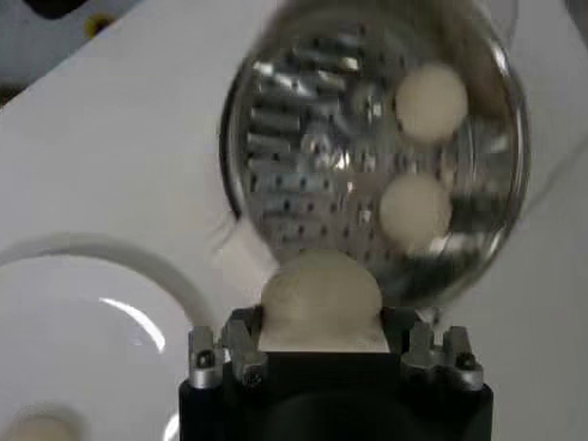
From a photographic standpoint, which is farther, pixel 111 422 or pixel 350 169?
pixel 111 422

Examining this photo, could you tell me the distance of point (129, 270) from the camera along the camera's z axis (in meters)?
0.445

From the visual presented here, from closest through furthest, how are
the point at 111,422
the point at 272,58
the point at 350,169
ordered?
the point at 272,58 → the point at 350,169 → the point at 111,422

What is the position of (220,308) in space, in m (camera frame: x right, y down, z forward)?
(-0.094, 0.114, 0.509)

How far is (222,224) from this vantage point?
504 millimetres

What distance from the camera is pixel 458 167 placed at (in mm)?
423

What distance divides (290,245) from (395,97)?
7.25 inches

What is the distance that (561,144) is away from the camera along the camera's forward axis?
2.227 ft

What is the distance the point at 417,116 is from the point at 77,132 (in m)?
0.374

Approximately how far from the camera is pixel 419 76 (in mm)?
382

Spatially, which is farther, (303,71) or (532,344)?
(532,344)

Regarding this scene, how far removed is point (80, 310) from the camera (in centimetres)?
45.3

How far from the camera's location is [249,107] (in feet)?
1.159

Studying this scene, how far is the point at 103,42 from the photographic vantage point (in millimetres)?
455

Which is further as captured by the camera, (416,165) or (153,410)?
(153,410)

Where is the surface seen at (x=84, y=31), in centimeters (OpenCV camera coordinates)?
(-48.6, -43.7, 91.6)

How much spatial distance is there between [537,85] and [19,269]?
31.38 inches

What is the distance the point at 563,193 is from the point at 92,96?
2.336 ft

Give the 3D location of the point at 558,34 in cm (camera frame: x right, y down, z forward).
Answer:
(45.9, -32.2, 66.4)

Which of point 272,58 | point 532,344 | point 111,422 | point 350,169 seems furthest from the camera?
point 532,344

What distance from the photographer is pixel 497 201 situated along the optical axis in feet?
1.246

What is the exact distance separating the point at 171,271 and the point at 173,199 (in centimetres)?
8.9

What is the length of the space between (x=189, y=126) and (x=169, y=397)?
33.6 centimetres
